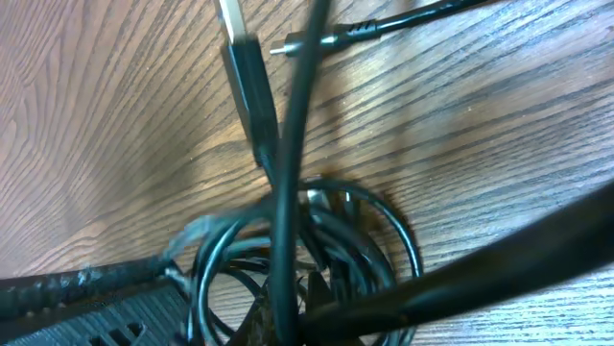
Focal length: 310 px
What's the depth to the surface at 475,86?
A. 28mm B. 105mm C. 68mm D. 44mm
B

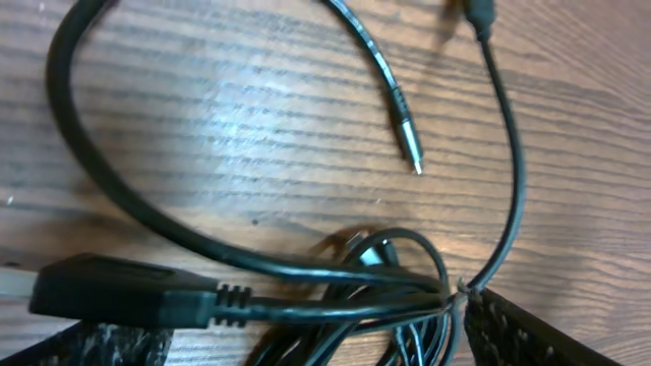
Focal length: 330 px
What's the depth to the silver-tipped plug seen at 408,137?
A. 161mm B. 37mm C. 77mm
A

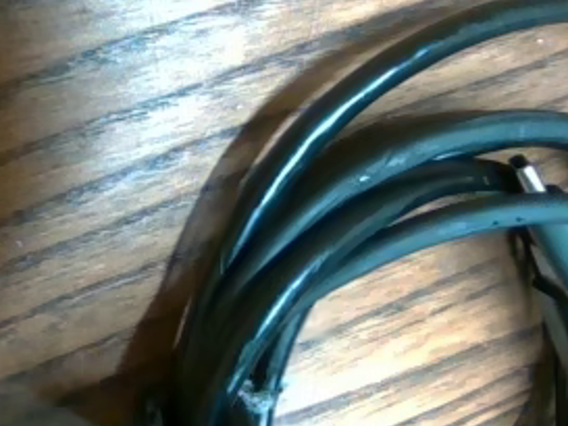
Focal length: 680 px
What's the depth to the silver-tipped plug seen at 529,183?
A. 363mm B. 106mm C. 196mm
B

